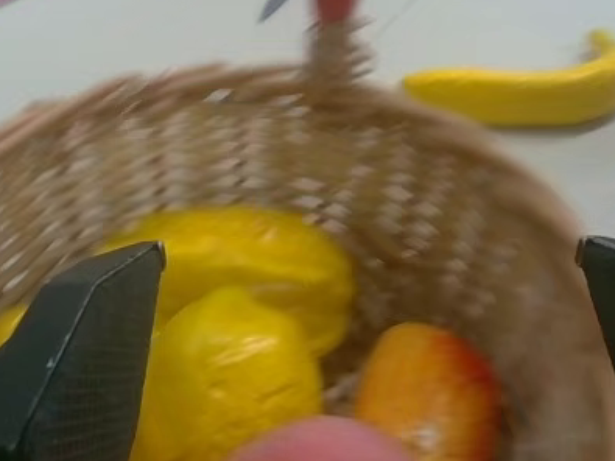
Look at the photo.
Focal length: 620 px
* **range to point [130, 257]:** 9 centimetres
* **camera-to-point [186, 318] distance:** 21 centimetres
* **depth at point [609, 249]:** 10 centimetres
